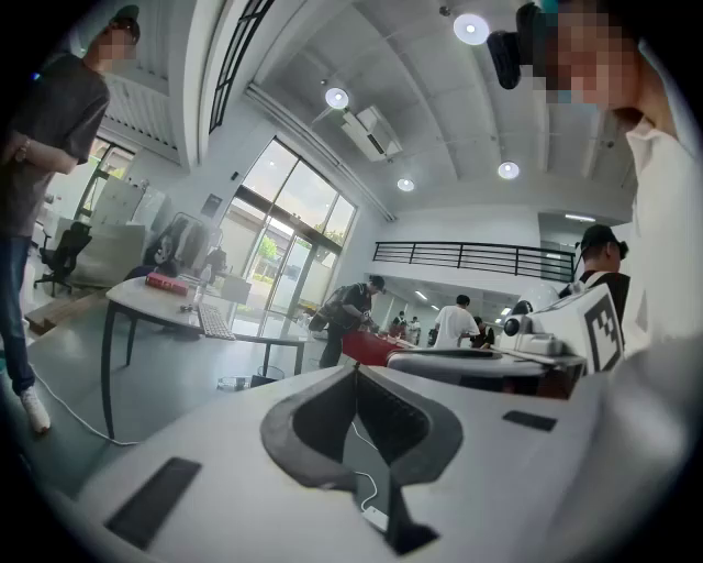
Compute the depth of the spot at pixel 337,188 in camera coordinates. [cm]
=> 532 centimetres
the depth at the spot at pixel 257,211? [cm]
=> 375 centimetres
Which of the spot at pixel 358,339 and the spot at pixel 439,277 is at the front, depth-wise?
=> The spot at pixel 358,339
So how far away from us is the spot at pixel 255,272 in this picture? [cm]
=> 393 centimetres
